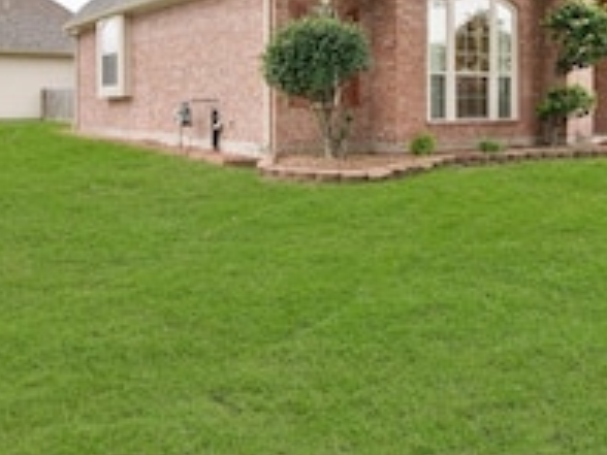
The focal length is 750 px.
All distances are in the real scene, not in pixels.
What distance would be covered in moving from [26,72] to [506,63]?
2022 centimetres

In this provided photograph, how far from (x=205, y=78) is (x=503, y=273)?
9.31m

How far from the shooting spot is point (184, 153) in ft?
44.4

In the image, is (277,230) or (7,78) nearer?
(277,230)

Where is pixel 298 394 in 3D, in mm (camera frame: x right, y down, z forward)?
(6, 886, 4365)

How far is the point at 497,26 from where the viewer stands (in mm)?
13158

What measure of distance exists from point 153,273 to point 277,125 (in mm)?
5835

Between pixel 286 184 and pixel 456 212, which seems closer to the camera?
pixel 456 212

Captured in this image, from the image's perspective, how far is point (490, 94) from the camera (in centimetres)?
1334

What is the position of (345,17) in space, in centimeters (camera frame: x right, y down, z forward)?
(75, -362, 1239)

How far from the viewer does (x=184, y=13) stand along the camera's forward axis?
14816 mm

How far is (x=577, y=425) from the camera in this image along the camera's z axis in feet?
12.5

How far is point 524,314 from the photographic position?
17.5 ft

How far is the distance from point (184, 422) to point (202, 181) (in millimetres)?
6962

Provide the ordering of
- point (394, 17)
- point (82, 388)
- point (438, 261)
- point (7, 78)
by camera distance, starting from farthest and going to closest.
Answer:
1. point (7, 78)
2. point (394, 17)
3. point (438, 261)
4. point (82, 388)

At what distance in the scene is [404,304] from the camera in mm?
5600

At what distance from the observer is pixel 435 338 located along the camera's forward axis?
502 centimetres

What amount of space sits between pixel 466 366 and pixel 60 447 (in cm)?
222

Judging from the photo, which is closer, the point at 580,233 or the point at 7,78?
the point at 580,233

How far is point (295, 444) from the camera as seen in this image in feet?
12.5

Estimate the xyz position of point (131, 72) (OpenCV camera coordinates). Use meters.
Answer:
(-3.82, -3.61, 17.21)

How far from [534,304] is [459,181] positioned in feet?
14.9

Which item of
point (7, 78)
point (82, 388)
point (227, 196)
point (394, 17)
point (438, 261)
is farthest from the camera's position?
point (7, 78)
